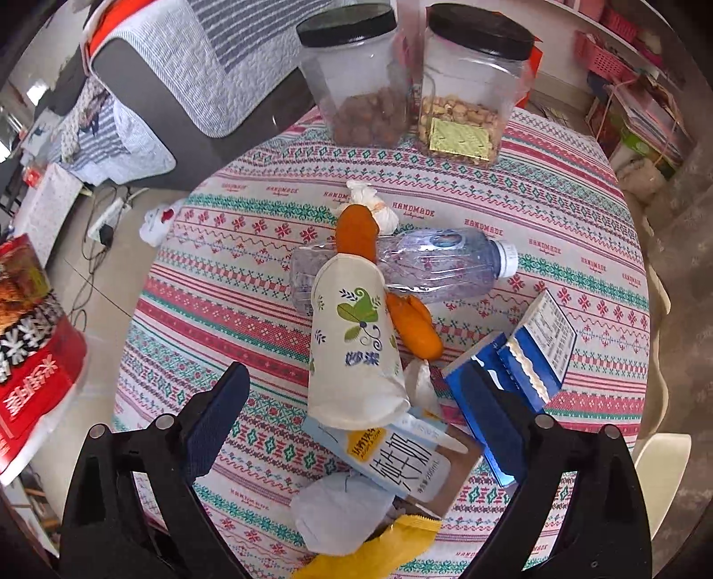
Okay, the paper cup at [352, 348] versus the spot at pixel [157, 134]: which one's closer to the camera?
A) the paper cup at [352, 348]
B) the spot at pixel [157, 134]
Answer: A
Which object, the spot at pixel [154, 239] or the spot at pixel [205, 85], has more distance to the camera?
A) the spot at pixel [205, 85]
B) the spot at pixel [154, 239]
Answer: B
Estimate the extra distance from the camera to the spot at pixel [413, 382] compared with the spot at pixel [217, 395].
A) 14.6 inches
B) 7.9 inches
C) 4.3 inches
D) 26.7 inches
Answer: C
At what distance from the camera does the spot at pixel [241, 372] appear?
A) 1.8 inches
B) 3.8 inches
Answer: B
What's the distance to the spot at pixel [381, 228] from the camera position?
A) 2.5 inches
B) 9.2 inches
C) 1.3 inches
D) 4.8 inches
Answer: B
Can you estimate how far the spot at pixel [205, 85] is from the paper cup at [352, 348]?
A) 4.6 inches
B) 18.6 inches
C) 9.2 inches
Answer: B
